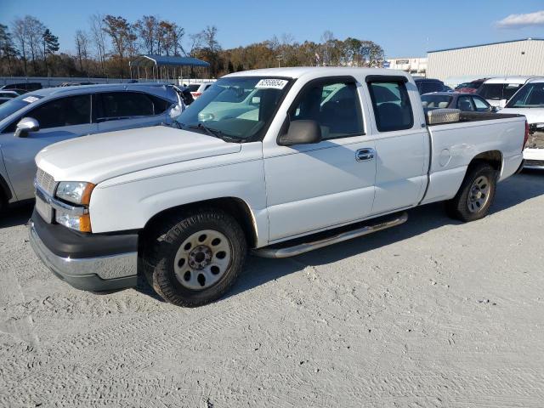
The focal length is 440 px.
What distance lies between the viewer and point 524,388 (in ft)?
8.87

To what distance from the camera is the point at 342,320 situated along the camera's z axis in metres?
3.45

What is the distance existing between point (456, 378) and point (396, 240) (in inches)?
98.1

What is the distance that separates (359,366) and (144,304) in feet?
5.95

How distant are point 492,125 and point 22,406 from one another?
18.0ft

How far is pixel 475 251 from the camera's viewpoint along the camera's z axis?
4.83 meters

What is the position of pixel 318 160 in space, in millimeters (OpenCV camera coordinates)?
(407, -385, 3904)

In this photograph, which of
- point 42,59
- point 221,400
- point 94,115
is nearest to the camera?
point 221,400

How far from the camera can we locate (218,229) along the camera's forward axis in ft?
11.6

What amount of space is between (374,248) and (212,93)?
240 cm

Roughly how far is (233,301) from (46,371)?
1455mm

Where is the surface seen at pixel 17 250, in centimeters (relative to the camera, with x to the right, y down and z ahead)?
(-274, 50, 478)

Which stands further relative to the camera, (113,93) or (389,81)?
(113,93)

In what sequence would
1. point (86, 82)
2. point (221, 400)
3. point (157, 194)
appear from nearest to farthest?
point (221, 400) < point (157, 194) < point (86, 82)

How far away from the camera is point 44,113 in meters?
5.95

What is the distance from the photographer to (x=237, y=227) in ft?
12.0

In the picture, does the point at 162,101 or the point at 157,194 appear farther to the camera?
the point at 162,101

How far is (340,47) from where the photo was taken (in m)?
50.2

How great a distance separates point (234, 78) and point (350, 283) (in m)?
2.38

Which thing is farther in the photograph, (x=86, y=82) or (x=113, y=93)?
(x=86, y=82)

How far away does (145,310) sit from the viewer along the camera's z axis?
141 inches

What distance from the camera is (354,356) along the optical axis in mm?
3018

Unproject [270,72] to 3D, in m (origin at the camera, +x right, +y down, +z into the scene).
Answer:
(-0.01, -1.29, 4.36)
